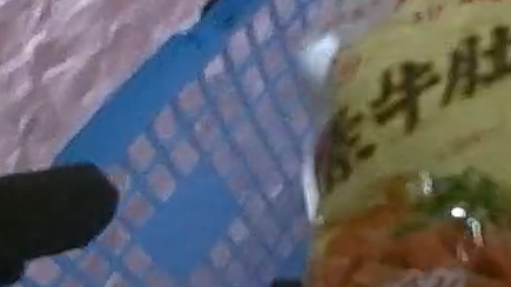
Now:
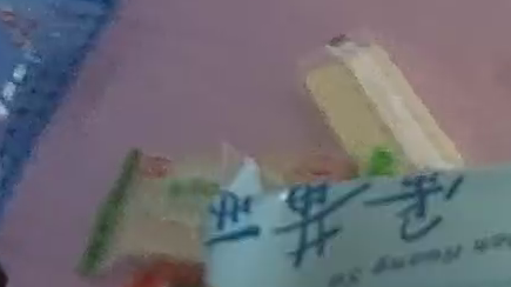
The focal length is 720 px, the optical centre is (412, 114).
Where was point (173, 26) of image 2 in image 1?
out of view
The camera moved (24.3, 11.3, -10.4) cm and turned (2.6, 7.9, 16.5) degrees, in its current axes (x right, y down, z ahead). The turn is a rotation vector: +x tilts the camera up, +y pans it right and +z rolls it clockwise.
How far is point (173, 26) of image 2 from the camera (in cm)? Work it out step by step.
Match in image 1: out of view, so can't triangulate
Estimated depth ≈ 36.2 cm
